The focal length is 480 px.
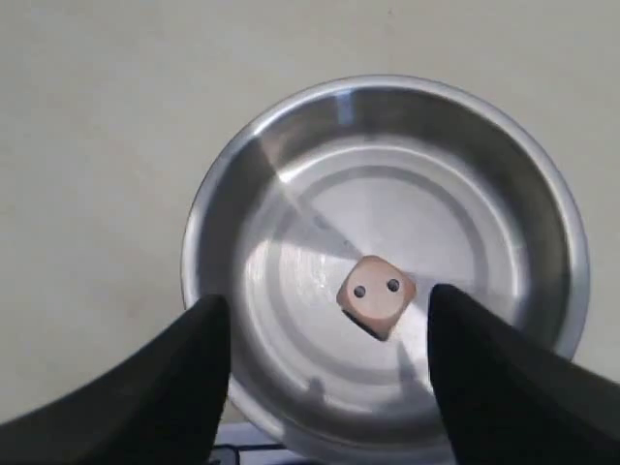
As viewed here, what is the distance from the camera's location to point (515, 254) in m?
0.236

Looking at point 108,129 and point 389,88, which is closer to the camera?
point 389,88

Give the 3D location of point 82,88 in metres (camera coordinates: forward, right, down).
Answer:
(0.318, -0.149, -0.082)

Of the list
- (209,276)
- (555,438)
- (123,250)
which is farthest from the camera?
(123,250)

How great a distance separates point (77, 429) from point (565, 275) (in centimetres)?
19.4

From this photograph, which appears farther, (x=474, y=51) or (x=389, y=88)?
(x=474, y=51)

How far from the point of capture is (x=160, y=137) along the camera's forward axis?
29.7 centimetres

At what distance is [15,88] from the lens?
1.067 feet

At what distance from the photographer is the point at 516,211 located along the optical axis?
23.4cm

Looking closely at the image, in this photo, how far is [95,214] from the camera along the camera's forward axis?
285 millimetres

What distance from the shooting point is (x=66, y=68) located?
1.068 ft

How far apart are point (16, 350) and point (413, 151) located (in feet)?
0.794

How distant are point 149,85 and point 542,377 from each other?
0.296 m

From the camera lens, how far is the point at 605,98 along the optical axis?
27.0 cm

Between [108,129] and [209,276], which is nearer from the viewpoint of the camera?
[209,276]

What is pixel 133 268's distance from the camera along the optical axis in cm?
26.9

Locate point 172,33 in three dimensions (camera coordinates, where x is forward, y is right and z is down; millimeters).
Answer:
(324, -92, -121)

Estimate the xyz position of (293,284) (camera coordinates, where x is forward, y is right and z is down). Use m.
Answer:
(0.250, -0.009, 0.037)

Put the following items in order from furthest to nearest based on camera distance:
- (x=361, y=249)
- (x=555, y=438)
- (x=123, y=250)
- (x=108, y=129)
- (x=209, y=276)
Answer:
(x=108, y=129), (x=123, y=250), (x=361, y=249), (x=209, y=276), (x=555, y=438)

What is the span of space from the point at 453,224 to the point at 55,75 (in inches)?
10.86

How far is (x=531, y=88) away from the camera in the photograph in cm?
27.8

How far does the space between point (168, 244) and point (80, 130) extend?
0.336 feet

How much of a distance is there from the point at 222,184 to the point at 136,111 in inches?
4.30
